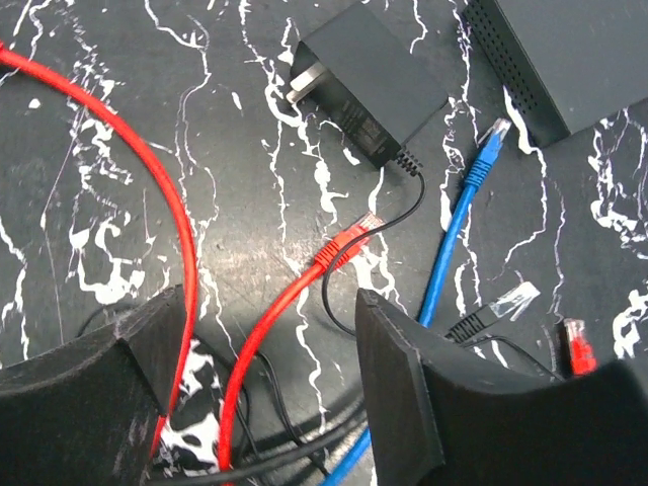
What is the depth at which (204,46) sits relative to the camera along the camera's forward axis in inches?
9.32

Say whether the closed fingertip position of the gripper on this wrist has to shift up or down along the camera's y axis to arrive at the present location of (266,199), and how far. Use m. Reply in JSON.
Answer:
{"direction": "up", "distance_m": 0.042}

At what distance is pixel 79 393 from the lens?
6.9cm

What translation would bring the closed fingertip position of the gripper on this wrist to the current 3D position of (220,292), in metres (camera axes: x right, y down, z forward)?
(-0.033, 0.005, 0.069)

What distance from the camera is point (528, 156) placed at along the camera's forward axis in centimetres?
27.1

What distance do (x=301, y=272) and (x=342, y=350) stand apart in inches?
1.79

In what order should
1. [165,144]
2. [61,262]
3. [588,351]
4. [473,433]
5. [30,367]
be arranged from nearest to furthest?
[473,433], [30,367], [61,262], [165,144], [588,351]

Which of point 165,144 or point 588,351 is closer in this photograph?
point 165,144

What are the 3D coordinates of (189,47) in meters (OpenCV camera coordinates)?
(-0.074, -0.107, 0.235)

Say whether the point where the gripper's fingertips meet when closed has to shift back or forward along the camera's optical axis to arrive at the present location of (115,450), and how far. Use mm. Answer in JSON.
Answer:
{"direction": "back", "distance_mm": 64}

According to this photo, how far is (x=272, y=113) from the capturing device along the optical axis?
23.9 cm

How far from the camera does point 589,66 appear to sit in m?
0.260

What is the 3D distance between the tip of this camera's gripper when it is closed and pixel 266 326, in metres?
0.064

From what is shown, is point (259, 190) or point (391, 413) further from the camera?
point (259, 190)

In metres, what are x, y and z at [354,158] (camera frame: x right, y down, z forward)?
(0.016, -0.047, 0.246)

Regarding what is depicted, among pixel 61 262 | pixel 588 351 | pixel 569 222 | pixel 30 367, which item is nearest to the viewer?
pixel 30 367

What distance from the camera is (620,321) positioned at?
267 mm

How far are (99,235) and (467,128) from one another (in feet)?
0.696

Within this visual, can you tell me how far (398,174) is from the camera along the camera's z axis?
250 mm

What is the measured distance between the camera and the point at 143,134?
0.222 m

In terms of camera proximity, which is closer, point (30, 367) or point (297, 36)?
point (30, 367)

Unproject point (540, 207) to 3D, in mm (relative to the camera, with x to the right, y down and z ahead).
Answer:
(126, -21, 267)

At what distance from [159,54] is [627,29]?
0.884 ft

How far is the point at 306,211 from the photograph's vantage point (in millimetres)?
234

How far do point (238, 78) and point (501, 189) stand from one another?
163 millimetres

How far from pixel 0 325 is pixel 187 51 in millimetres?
168
